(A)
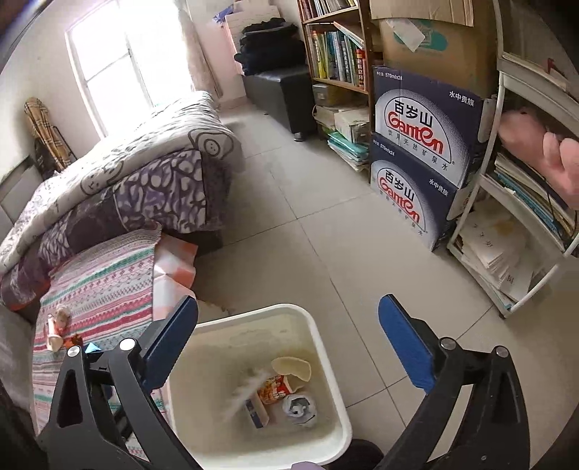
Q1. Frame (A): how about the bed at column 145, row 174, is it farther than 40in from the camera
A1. Nope.

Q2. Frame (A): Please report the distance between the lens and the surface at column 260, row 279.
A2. 25.1in.

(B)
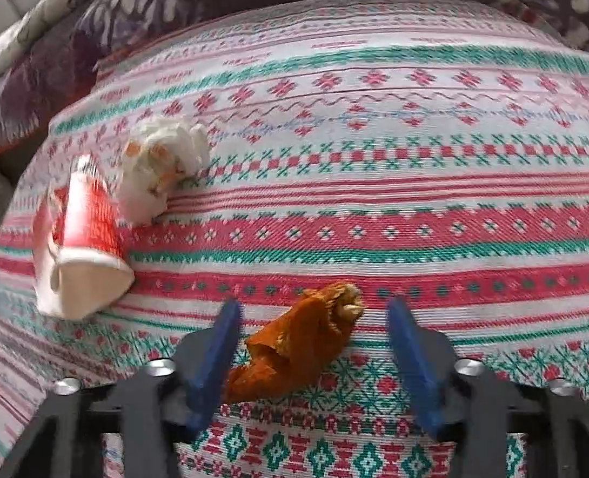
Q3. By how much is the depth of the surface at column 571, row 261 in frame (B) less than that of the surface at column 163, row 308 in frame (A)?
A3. 8.4in.

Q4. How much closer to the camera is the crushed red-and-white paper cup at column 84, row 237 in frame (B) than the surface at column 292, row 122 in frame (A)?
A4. 36.3in.

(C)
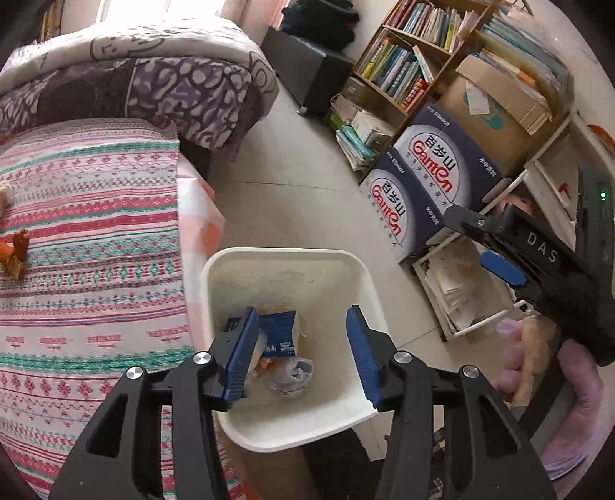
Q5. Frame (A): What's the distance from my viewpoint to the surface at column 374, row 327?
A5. 19.2in.

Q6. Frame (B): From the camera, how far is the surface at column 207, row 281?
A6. 6.0in.

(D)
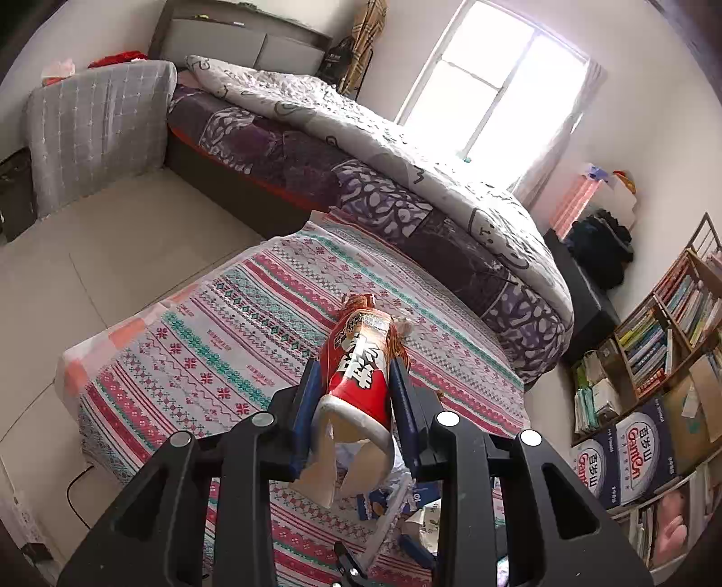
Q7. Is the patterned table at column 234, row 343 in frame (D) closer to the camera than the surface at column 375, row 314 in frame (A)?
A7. Yep.

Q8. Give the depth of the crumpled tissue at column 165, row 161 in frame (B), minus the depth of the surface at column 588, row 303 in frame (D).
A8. -35.9in.

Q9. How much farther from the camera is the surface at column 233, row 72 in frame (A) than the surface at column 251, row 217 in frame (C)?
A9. 46.6in.

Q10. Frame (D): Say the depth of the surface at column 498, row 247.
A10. 25.9in.

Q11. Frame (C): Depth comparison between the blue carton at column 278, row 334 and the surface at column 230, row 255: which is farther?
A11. The blue carton at column 278, row 334.

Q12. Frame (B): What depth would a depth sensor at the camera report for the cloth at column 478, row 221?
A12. 4.9in.

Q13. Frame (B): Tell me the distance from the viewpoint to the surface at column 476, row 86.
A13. 6.2in.

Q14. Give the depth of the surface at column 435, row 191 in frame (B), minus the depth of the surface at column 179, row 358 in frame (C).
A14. -1.7in.

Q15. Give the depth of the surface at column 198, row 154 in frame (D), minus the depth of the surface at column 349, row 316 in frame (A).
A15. 12.0in.

